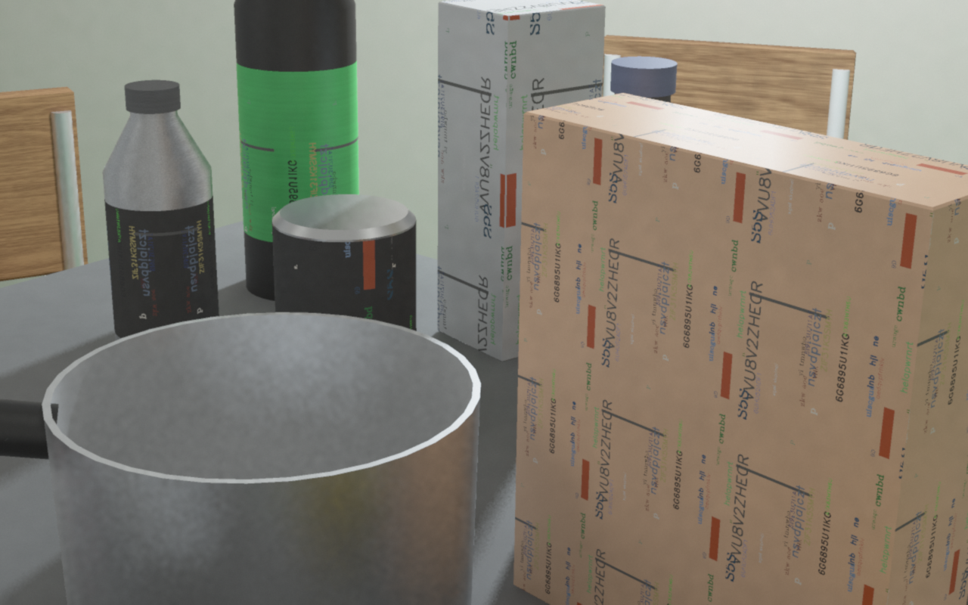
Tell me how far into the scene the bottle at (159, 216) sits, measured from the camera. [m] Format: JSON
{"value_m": 0.819}

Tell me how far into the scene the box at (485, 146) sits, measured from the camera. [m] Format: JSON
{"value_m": 0.837}

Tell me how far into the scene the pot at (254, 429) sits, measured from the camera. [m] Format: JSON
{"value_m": 0.678}

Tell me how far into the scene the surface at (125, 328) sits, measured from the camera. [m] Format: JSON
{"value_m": 0.847}

